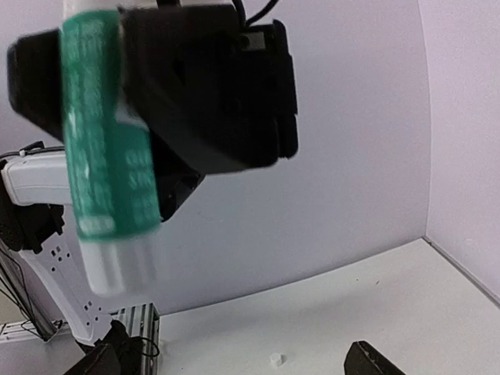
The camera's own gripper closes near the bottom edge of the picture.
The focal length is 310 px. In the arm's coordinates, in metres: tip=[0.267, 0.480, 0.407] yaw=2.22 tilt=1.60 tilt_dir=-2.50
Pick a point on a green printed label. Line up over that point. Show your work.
Green printed label: at (108, 151)
Spot straight below the gripper: (232, 363)
Offset right in the picture ≈ -0.006 m
Offset up in the picture ≈ -0.010 m, ignoring height (the point only appears above the landing spot because of the viewpoint)
Picture right, in the arm's axes = (cos(yaw), sin(yaw)) = (cos(2.22), sin(2.22)) = (-0.605, 0.797)
Picture up, in the arm's axes = (-sin(yaw), cos(yaw)) = (-0.797, -0.605)
Move = offset right × picture right + offset up × picture up = -0.006 × (-0.605, 0.797) + (-0.010) × (-0.797, -0.605) = (0.012, 0.001) m
Target = tip + move = (0.267, 0.480) + (0.012, 0.001) = (0.279, 0.481) m
Length of the move = √(0.012² + 0.001²) = 0.012 m
Lined up before the move (within 0.02 m)? 0.012 < 0.02, so yes
